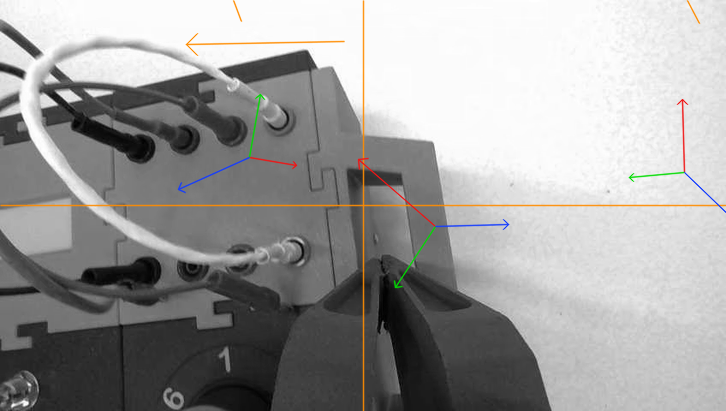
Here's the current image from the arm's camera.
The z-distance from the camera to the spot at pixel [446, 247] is 141 mm.
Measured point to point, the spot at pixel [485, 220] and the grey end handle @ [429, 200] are 93 mm apart.
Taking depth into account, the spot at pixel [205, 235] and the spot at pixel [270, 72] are 78 mm apart.
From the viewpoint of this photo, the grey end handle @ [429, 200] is 144 mm away.
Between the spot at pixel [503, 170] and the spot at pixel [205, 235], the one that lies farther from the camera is the spot at pixel [503, 170].
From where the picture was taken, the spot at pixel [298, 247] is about 148 mm away.
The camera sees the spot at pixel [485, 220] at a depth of 222 mm.
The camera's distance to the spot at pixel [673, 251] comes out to 203 mm.
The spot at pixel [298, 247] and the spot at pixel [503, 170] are 141 mm apart.
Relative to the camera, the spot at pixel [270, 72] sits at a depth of 163 mm.
